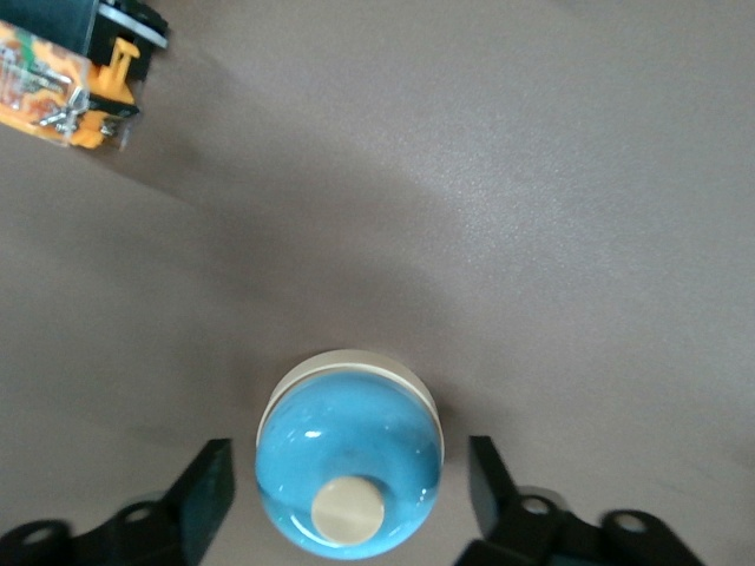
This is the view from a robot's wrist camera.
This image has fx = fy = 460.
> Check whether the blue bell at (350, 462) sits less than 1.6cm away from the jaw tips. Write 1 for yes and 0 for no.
0
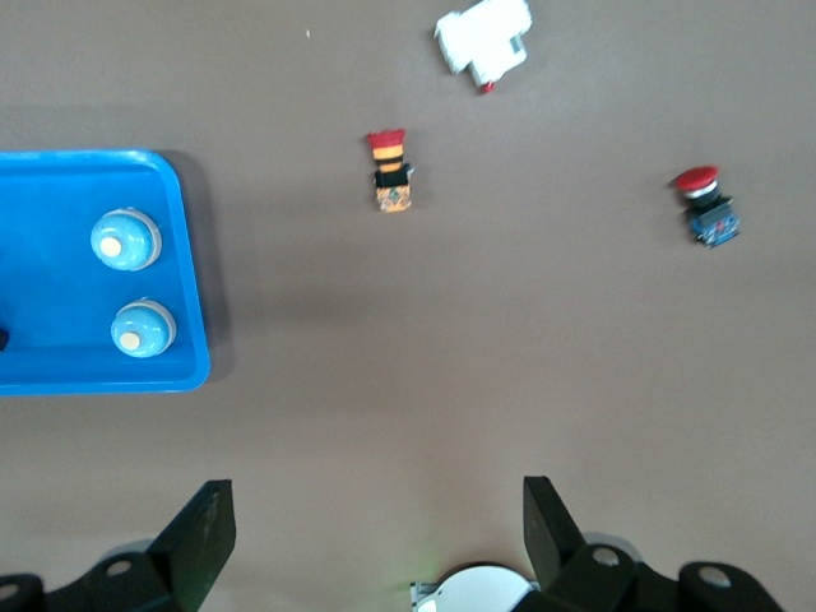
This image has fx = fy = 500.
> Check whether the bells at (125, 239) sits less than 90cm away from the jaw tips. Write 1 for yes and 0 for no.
1
